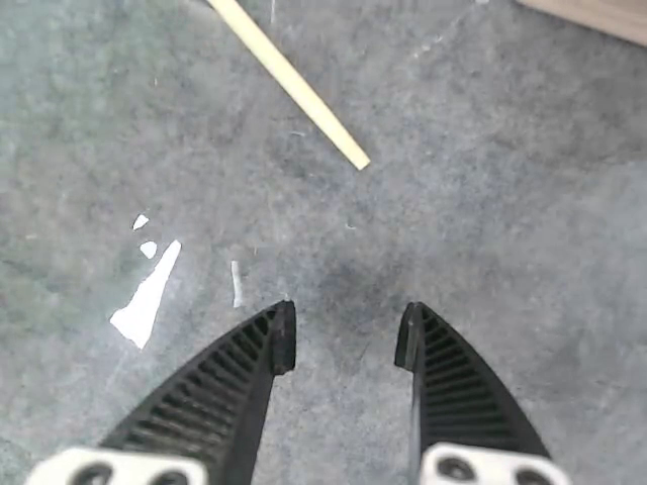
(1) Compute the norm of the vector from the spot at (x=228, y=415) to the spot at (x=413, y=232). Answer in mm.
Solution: 77 millimeters
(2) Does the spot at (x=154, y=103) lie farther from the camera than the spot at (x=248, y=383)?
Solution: yes
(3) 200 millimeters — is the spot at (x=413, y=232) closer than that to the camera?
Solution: yes
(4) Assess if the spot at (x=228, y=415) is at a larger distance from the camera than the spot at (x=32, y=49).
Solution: no
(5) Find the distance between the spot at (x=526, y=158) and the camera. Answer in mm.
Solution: 133 millimeters
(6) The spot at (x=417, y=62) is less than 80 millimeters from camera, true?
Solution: no
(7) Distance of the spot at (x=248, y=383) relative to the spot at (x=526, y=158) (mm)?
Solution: 99 millimeters
